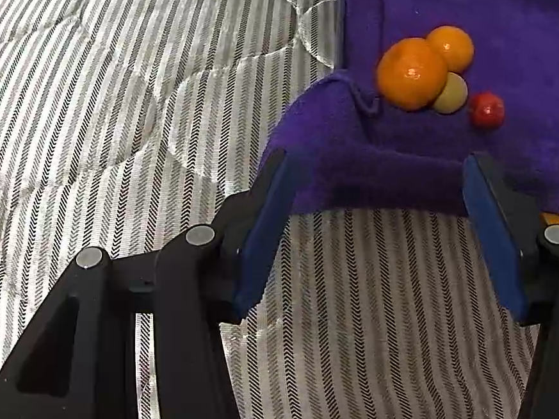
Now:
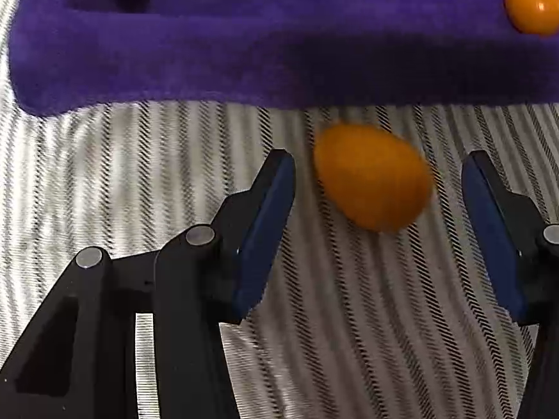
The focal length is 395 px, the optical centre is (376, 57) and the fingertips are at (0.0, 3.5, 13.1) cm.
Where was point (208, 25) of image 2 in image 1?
[441, 164]
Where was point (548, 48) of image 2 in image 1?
out of view
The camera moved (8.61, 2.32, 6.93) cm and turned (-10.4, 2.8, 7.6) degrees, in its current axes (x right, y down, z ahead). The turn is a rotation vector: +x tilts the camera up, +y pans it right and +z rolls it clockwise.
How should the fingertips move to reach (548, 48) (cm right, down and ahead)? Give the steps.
Match in image 1: out of view, so can't triangulate
Depth by eye ≈ 15.8 cm
Right of the camera ≈ 7.4 cm
Down from the camera ≈ -0.4 cm
From the fingertips = (right, down, depth) − fingertips = (7.4, -0.4, 15.8) − (0.0, 3.5, 13.1) = (7.4, -3.9, 2.7) cm
Between the fingers? no
